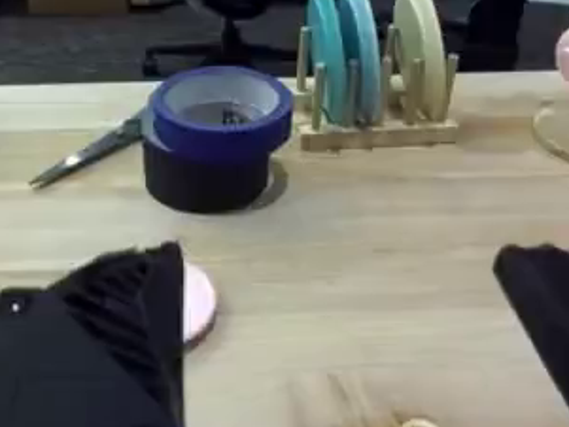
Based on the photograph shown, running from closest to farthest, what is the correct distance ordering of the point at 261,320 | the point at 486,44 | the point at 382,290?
the point at 261,320, the point at 382,290, the point at 486,44

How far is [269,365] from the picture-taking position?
1.246 ft

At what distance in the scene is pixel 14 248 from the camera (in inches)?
17.32

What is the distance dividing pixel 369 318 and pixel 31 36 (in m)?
2.814

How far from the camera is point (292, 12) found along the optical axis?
303.5 cm

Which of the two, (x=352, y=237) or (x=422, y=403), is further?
(x=352, y=237)

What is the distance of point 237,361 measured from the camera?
1.243 feet

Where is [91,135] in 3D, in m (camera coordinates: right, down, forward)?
(-0.163, -0.066, 0.565)

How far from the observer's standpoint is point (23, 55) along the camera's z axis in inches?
105.95

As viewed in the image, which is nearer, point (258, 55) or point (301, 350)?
point (301, 350)

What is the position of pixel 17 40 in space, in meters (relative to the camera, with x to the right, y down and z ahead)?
(-1.135, -0.740, 2.808)

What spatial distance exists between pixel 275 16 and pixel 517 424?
9.178ft

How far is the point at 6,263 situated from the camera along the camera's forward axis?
427 mm

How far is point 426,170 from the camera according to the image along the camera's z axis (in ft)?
1.794

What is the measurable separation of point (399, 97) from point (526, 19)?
9.263 ft

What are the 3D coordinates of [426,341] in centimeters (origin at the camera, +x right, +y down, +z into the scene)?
(7.8, 7.2, 40.4)

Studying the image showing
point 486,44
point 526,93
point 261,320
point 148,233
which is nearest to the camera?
point 261,320

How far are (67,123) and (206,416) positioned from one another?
32.7 cm

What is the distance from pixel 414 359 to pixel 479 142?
0.253 meters

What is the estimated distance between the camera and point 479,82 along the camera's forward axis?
2.220ft

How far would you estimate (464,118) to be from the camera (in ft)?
2.024

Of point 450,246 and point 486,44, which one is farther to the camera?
point 486,44

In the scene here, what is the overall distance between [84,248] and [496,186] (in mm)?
304
